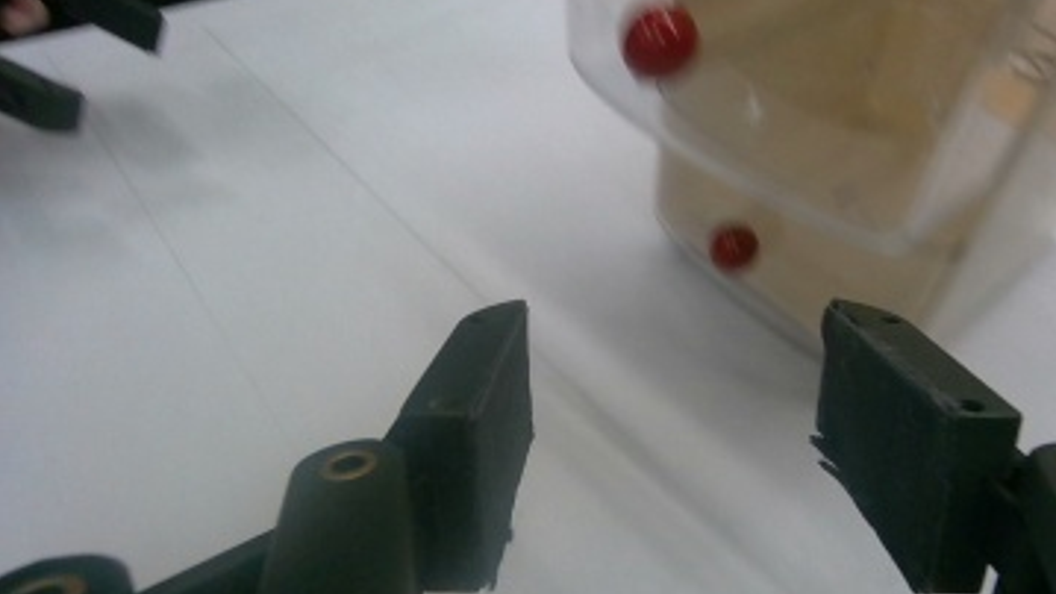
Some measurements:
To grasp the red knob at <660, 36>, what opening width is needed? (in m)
0.015 metres
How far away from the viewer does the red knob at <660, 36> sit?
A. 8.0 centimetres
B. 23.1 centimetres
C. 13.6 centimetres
C
